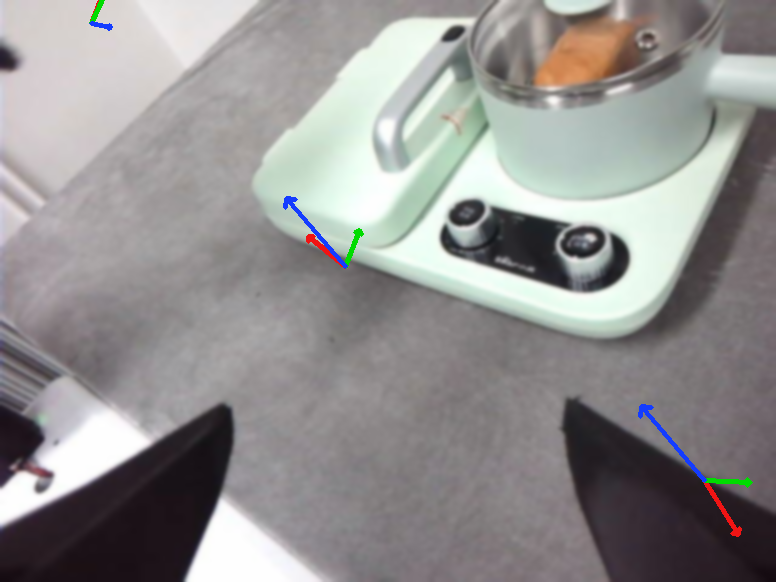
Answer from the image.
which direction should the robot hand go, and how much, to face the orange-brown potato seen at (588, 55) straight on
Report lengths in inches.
Right: 4.7 inches and up: 3.3 inches
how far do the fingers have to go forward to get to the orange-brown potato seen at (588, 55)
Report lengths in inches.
10.6 inches
